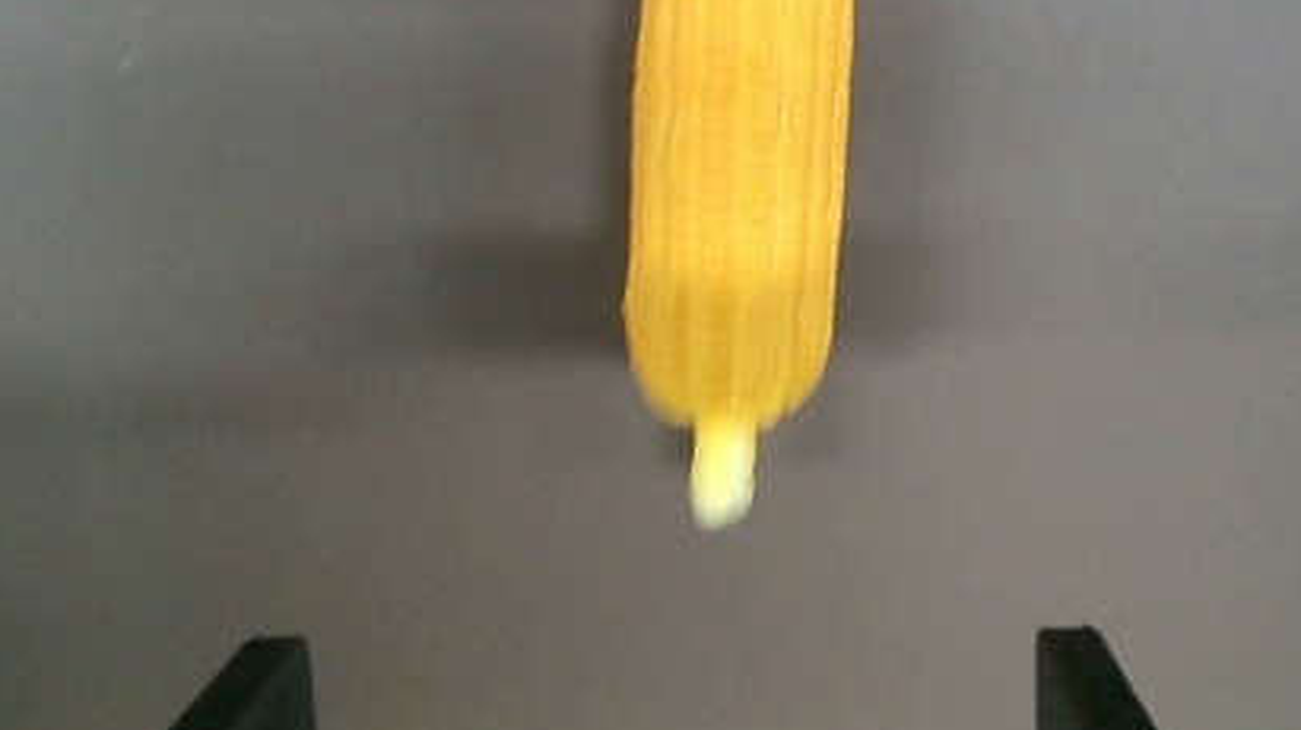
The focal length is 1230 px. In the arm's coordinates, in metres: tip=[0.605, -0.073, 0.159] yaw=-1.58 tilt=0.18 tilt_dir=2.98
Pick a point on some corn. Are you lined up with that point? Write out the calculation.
Corn: at (740, 74)
Going straight down, the gripper lands at: (719, 324)
Error right in the image ≈ 0.005 m
Error up in the image ≈ 0.055 m
Image right, in the arm's axes = (cos(yaw), sin(yaw)) = (cos(-1.58), sin(-1.58)) = (-0.009, -1.000)
Image up, in the arm's axes = (-sin(yaw), cos(yaw)) = (1.000, -0.009)
Move = error right * image right + error up * image up = 0.005 * (-0.009, -1.000) + 0.055 * (1.000, -0.009) = (0.055, -0.005) m
Target = tip + move = (0.605, -0.073) + (0.055, -0.005) = (0.660, -0.078) m
Length of the move = sqrt(0.055^2 + (-0.005)^2) = 0.055 m
Lined up (within 0.02 m)? 0.055 >= 0.02, so no
